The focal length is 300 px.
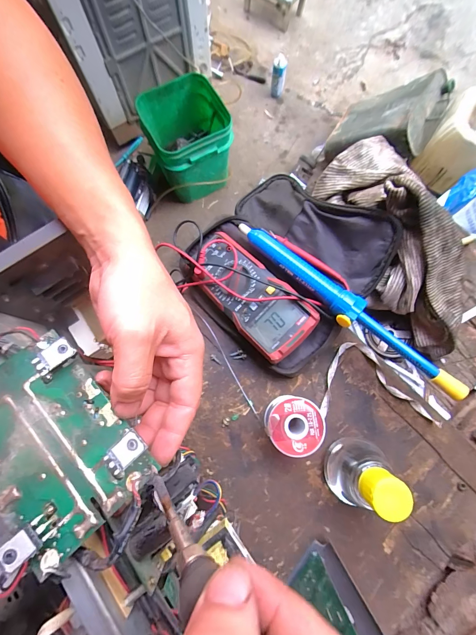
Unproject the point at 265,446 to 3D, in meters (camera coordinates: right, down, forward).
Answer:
(0.037, 0.171, 0.394)

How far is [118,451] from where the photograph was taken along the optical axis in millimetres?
185

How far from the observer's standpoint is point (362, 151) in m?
0.393

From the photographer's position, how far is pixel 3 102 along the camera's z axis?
0.662ft

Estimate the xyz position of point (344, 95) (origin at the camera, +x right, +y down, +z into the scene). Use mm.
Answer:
(570, -1187, 1589)

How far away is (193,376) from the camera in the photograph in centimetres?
21.0

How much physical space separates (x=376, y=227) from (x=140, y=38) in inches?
51.32

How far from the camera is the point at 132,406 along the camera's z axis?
0.194 meters

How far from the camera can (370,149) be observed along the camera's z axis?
0.395 meters

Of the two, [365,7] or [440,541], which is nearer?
[440,541]

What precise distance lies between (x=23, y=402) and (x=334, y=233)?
0.383 metres

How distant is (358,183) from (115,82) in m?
1.268

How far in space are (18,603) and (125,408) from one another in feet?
1.059

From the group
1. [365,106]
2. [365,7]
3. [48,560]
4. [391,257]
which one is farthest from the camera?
[365,7]

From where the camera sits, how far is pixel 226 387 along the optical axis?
16.12 inches

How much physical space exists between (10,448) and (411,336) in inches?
17.50

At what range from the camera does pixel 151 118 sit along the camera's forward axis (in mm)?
1250

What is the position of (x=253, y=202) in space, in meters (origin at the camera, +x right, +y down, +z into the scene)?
(0.024, -0.181, 0.467)

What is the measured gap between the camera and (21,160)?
8.31 inches

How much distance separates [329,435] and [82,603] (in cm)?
30.2

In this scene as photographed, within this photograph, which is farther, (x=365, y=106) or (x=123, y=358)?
(x=365, y=106)

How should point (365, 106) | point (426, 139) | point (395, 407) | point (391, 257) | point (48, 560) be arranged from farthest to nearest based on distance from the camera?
point (365, 106)
point (426, 139)
point (395, 407)
point (391, 257)
point (48, 560)
